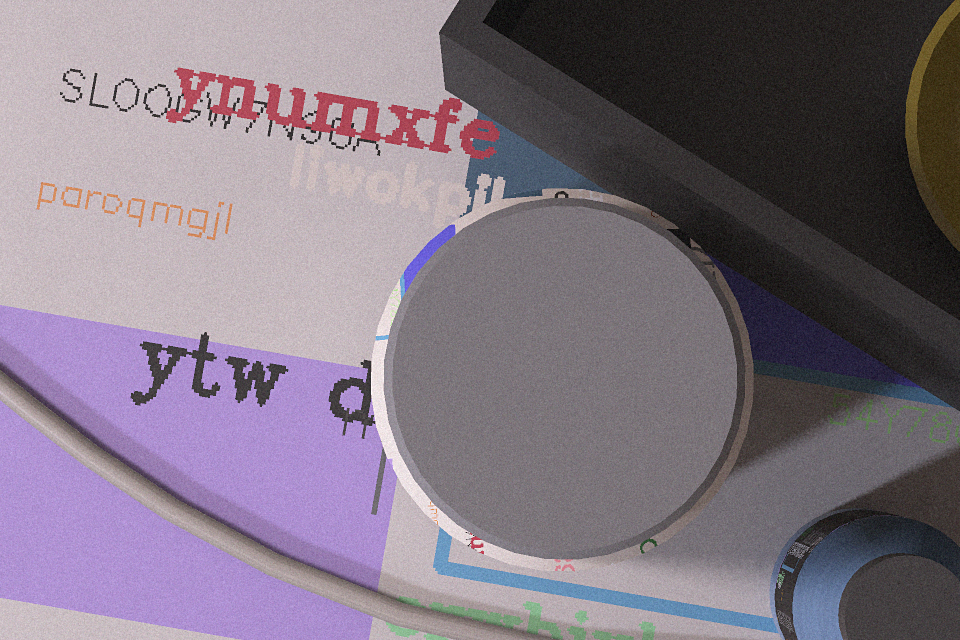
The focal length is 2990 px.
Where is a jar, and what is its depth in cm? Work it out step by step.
Location: (562, 379)
Endpoints: (371, 379), (752, 379)
Apparent span = 752 − 371 = 381 px
Actual span ≈ 8.7 cm
Distance = focal length × actual span / apparent span = 2990 × 8.7 / 381 = 68.3 cm
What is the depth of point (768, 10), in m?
0.80
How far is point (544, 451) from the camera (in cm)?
66.1
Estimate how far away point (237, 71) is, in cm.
80.5
